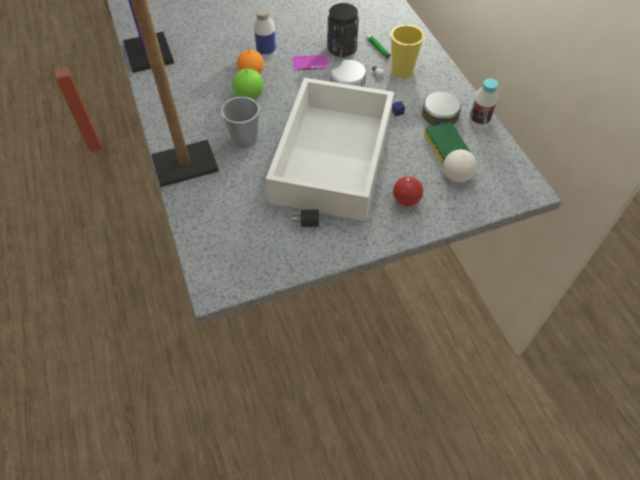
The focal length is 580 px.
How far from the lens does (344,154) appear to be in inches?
48.87

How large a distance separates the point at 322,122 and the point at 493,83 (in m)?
0.37

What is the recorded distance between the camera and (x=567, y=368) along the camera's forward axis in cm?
193.2

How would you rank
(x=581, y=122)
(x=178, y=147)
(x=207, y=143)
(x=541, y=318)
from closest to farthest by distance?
1. (x=178, y=147)
2. (x=207, y=143)
3. (x=581, y=122)
4. (x=541, y=318)

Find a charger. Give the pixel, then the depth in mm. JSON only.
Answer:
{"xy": [308, 217], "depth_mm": 1116}

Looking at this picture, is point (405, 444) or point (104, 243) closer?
point (405, 444)

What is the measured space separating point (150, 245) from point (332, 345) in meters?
0.81

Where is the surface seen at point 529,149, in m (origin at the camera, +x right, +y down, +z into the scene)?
(0.561, -0.242, 1.544)

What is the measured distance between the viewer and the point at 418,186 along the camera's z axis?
112.8cm

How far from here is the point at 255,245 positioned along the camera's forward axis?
1.11 meters

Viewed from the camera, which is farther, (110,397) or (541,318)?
(110,397)

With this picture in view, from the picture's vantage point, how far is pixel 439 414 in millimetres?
1843

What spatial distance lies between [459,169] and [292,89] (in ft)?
1.50

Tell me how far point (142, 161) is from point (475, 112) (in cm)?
162.2

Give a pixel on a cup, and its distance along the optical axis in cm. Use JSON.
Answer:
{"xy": [241, 113], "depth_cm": 124.9}

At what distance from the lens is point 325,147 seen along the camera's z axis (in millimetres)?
1253

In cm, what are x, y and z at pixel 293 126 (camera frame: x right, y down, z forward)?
(-5.6, -23.8, 120.9)

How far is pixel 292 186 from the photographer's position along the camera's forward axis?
1.11 meters

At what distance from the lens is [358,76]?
1337 millimetres
